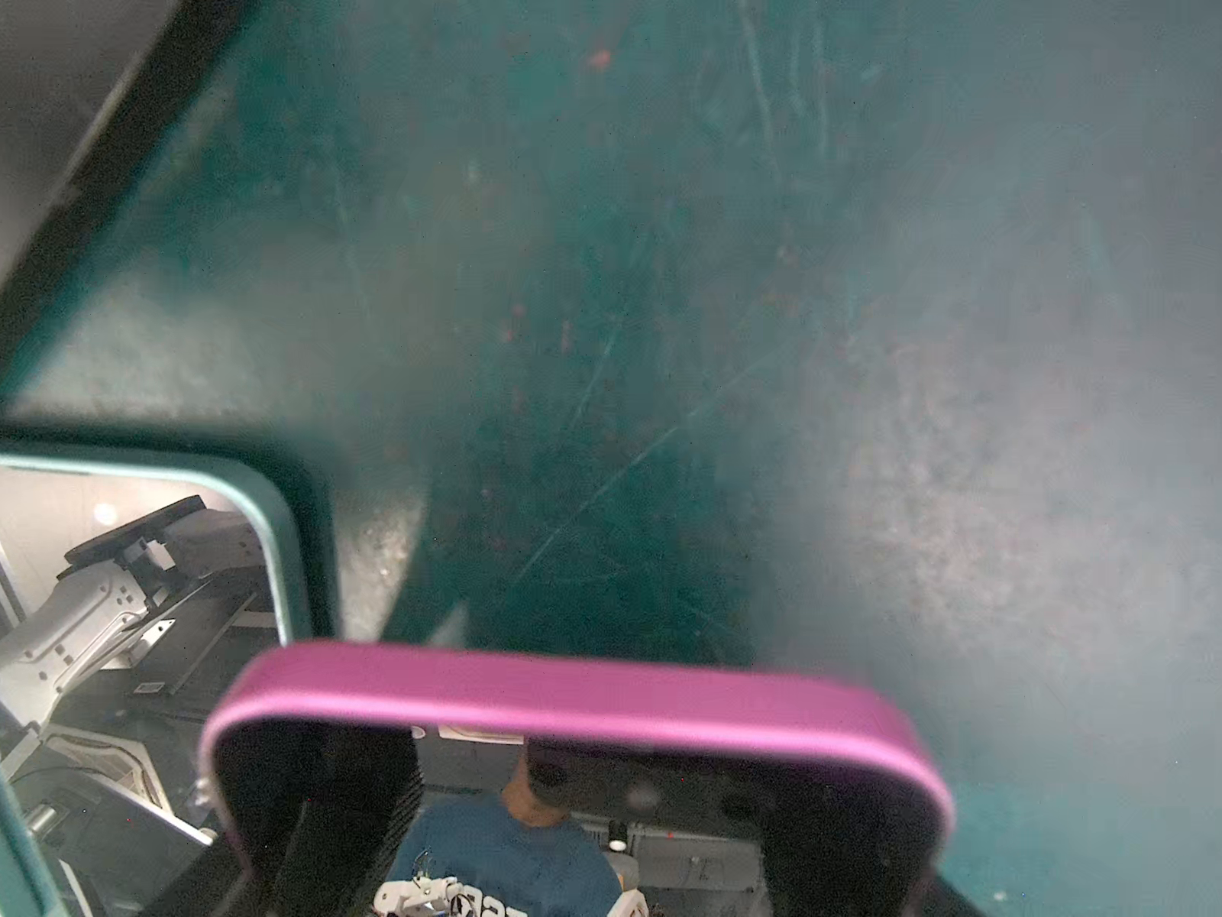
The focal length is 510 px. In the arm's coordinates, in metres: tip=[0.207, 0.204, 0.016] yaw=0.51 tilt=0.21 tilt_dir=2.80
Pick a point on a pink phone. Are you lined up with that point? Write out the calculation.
Pink phone: pixel (741, 791)
Where the gripper would land: (555, 710)
Offset right in the picture ≈ 0.030 m
Offset up in the picture ≈ 0.011 m (as if seen from straight overhead; perspective puts the point's pixel below the landing spot)
Picture right, in the arm's axes = (cos(yaw), sin(yaw)) = (cos(0.51), sin(0.51)) = (0.873, 0.488)
Picture up, in the arm's axes = (-sin(yaw), cos(yaw)) = (-0.488, 0.873)
Move = offset right × picture right + offset up × picture up = 0.030 × (0.873, 0.488) + 0.011 × (-0.488, 0.873) = (0.021, 0.024) m
Target = tip + move = (0.207, 0.204) + (0.021, 0.024) = (0.228, 0.228) m
Length of the move = √(0.021² + 0.024²) = 0.032 m
Lined up (within 0.02 m)? 0.032 ≥ 0.02, so no
